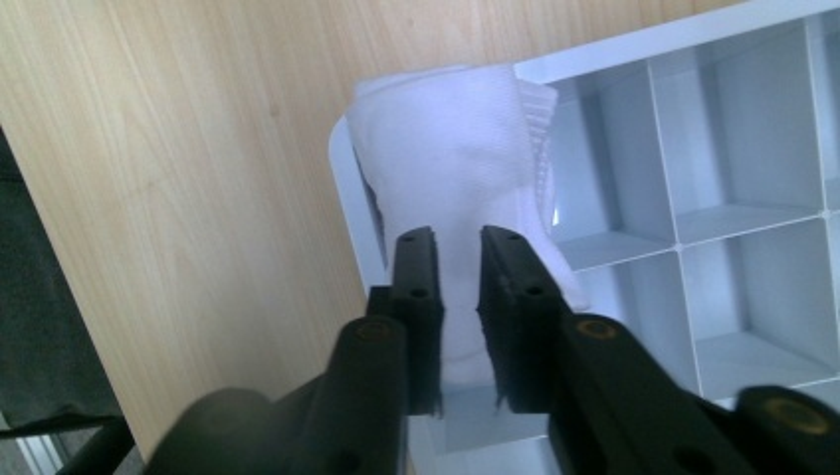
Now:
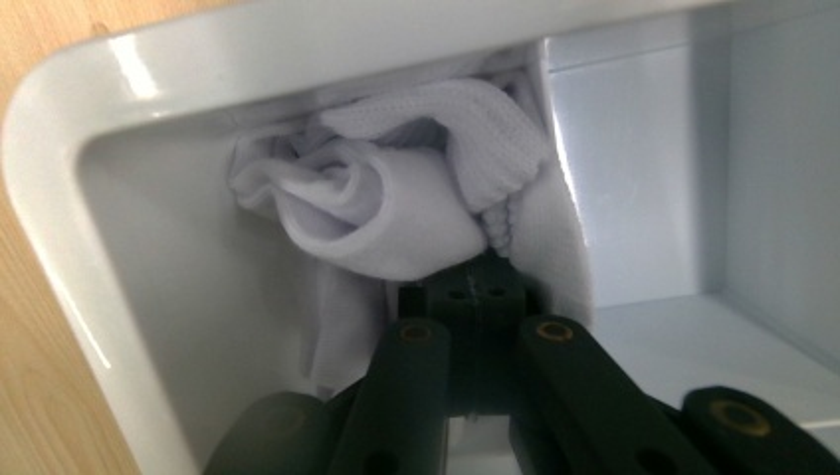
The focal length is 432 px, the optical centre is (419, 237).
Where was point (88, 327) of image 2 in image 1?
[348, 201]
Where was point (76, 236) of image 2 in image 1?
[350, 166]
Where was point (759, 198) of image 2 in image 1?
[622, 170]
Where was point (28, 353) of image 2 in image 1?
[204, 304]
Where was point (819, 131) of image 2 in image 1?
[631, 131]
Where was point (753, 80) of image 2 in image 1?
[609, 112]
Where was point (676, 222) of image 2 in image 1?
[589, 190]
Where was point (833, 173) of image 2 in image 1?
[638, 148]
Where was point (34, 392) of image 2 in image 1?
[203, 332]
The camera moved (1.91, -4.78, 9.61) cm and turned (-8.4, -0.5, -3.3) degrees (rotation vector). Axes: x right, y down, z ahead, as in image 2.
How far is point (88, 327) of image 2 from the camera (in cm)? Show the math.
In image 1: (348, 201)
Lens distortion: small
Without the rotation = (348, 201) rotated by (8.4, 0.5, 3.3) degrees = (354, 132)
Parallax in x = 354 - 88 = 266 px
Pixels from centre = 354 - 419 = -65 px
Depth = (focal length × move right - pixels from centre × move ahead) / parallax = (432 × 1.91 - (-65) × 9.61) / 266 = (825.12 - (-624.65)) / 266 = 1449.77 / 266 = 5.5 cm
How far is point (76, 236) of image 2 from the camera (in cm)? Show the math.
In image 1: (350, 166)
Lens distortion: small
Without the rotation = (350, 166) rotated by (8.4, 0.5, 3.3) degrees = (358, 95)
Parallax in x = 358 - 76 = 282 px
Pixels from centre = 358 - 419 = -61 px
Depth = (focal length × move right - pixels from centre × move ahead) / parallax = (432 × 1.91 - (-61) × 9.61) / 282 = (825.12 - (-586.21)) / 282 = 1411.33 / 282 = 5.0 cm
